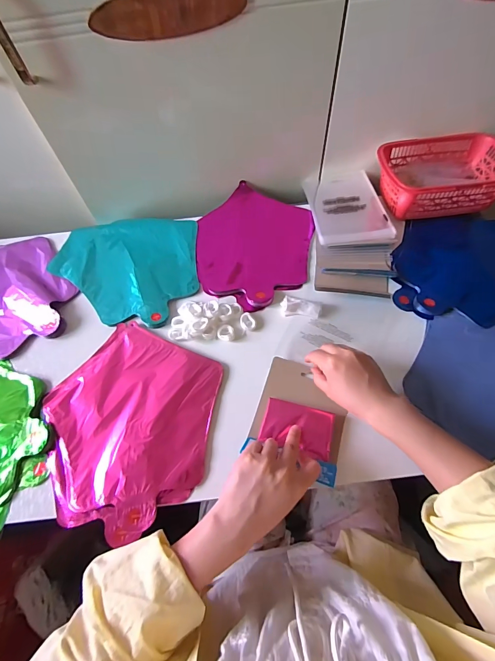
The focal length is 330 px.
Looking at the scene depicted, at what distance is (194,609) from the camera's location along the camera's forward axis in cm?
30.3

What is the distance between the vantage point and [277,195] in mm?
694

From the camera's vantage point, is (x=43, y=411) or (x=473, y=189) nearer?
(x=43, y=411)

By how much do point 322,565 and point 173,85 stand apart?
29.56 inches

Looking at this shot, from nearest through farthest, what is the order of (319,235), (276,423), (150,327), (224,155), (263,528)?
(263,528)
(276,423)
(150,327)
(319,235)
(224,155)

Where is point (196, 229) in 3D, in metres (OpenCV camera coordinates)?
(-0.094, -0.187, 0.612)

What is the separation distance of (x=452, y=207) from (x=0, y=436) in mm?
785

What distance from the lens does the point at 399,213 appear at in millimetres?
583

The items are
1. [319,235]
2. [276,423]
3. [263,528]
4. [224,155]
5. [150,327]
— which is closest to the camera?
[263,528]

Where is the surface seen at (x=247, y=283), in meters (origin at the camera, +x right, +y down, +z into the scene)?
(0.000, -0.077, 0.542)

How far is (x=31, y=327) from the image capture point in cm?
52.5

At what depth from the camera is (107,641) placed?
0.285 metres

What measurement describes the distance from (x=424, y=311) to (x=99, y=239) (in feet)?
1.901

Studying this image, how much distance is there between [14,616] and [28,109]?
3.506 feet

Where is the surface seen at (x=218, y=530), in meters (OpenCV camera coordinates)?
(-0.028, 0.194, 0.321)

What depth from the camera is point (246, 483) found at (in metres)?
0.337

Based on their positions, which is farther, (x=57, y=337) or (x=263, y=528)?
(x=57, y=337)

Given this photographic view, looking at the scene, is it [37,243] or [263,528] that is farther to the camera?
[37,243]

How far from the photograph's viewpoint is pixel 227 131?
0.626m

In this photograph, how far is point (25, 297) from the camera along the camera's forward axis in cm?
54.6

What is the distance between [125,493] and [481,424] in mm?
456

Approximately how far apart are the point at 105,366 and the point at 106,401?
5.3 centimetres

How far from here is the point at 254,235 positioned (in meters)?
0.581
